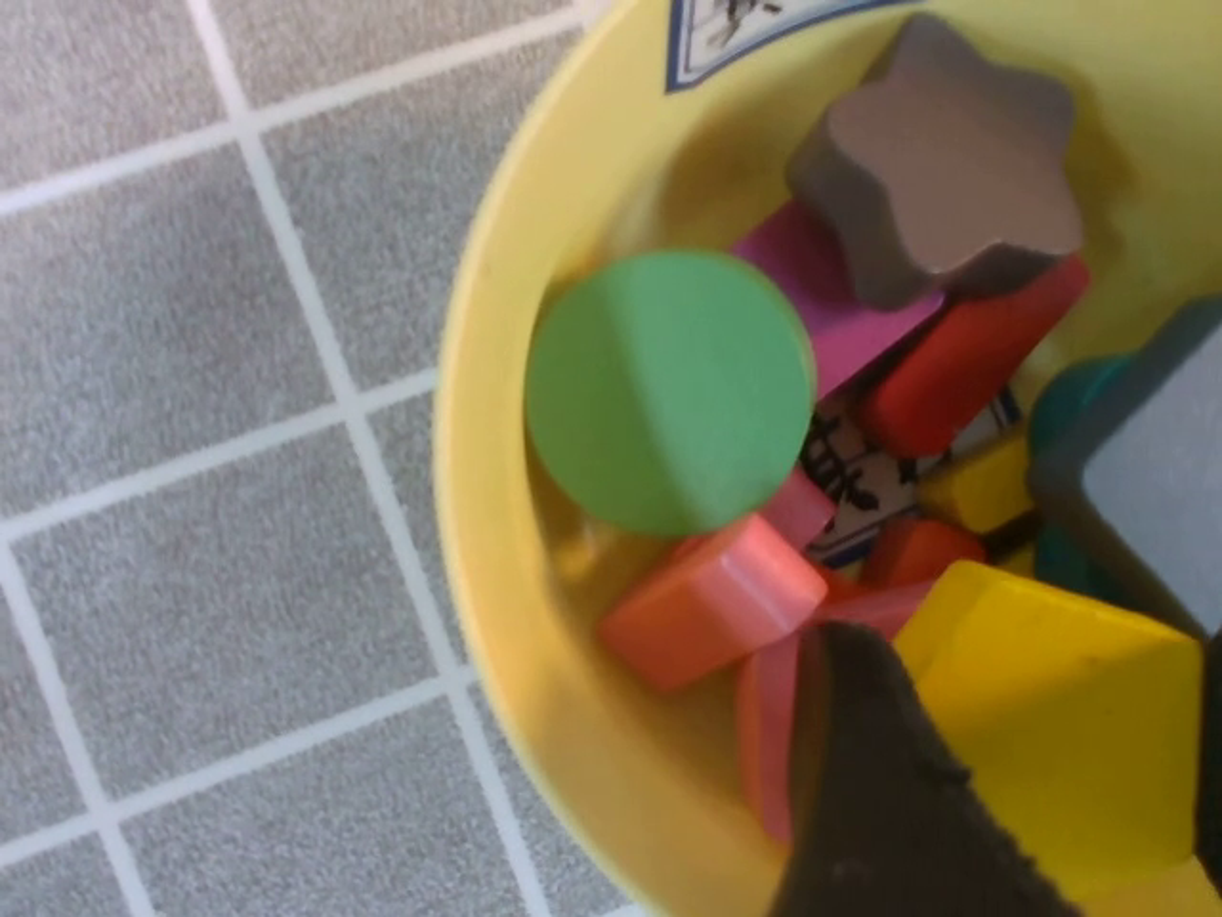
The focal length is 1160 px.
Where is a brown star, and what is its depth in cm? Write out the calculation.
Position in the image: (936, 161)
Opposite edges: (833, 230), (1068, 91)
Size in the image = √((1068 − 833)² + (230 − 91)²) = 273 px
Physical size ≈ 3.2 cm
Distance from the camera = focal length × physical size ÷ size in the image = 1160 × 3.2 ÷ 273 = 13.6 cm
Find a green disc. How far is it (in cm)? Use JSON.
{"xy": [669, 392], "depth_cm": 13.1}
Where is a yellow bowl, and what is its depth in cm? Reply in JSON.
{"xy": [480, 497], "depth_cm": 11.7}
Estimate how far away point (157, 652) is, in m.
0.15
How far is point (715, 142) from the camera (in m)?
0.14
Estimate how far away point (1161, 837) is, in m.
0.12
